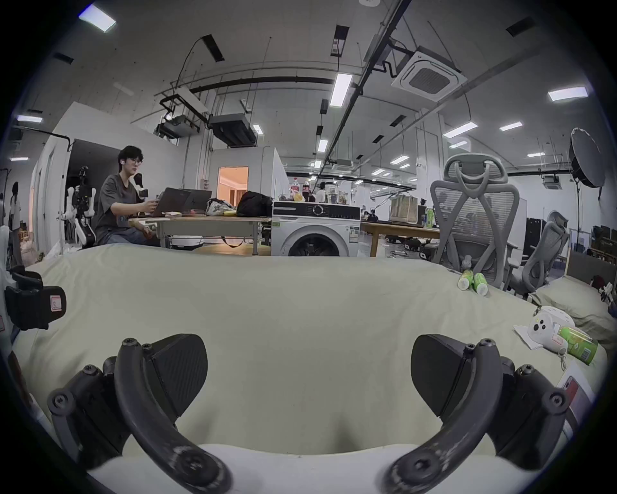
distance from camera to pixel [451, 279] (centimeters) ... 54.8
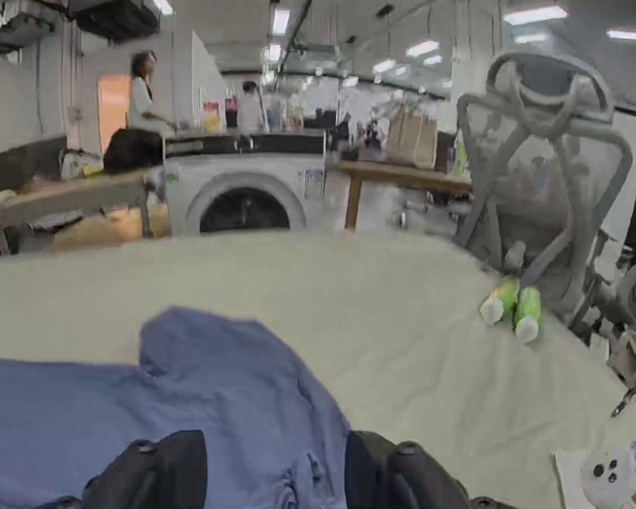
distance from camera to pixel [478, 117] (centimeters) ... 71.2
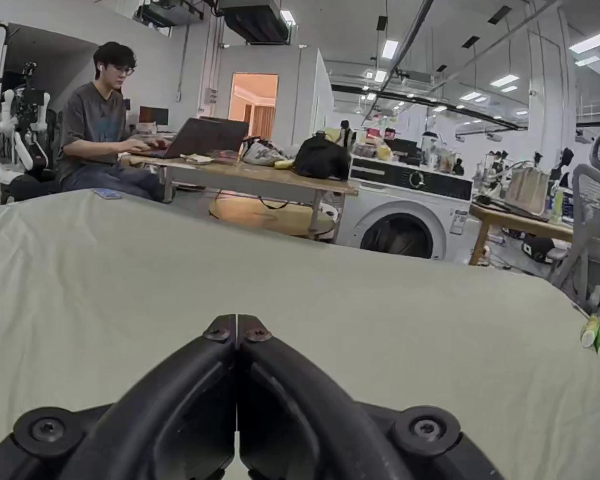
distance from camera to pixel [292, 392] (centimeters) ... 7.1
